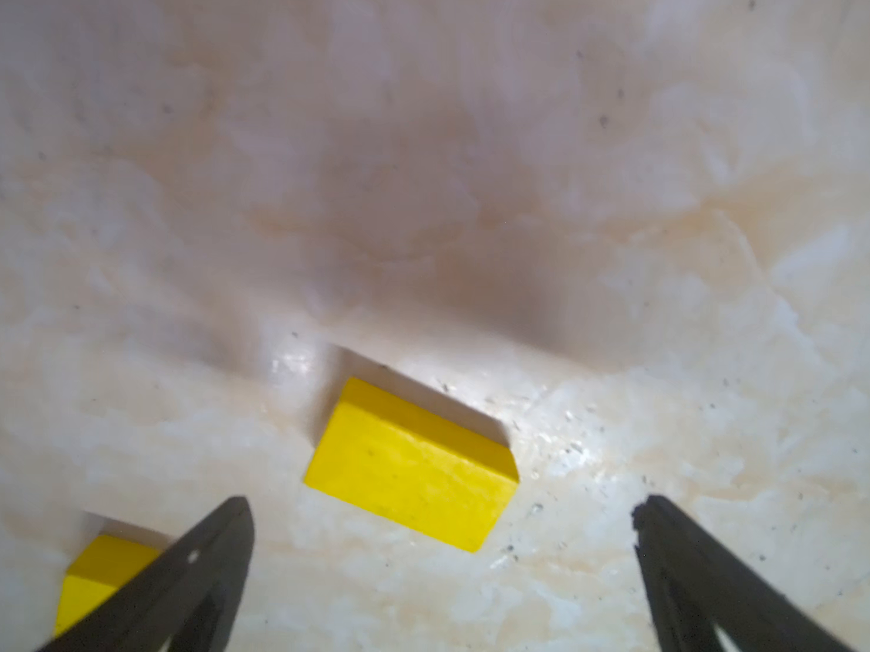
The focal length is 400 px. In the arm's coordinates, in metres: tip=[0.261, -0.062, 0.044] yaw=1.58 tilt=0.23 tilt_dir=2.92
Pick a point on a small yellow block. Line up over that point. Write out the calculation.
Small yellow block: pixel (400, 462)
Going straight down, the gripper lands at: (438, 458)
Gap right in the image ≈ -0.012 m
Gap up in the image ≈ -0.001 m
Image right, in the arm's axes = (cos(yaw), sin(yaw)) = (cos(1.58), sin(1.58)) = (-0.009, 1.000)
Image up, in the arm's axes = (-sin(yaw), cos(yaw)) = (-1.000, -0.009)
Move = gap right × image right + gap up × image up = -0.012 × (-0.009, 1.000) + (-0.001) × (-1.000, -0.009) = (0.001, -0.012) m
Target = tip + move = (0.261, -0.062) + (0.001, -0.012) = (0.262, -0.074) m
Distance to move = √(0.001² + (-0.012)²) = 0.012 m
Lined up before the move (within 0.02 m)? 0.012 < 0.02, so yes
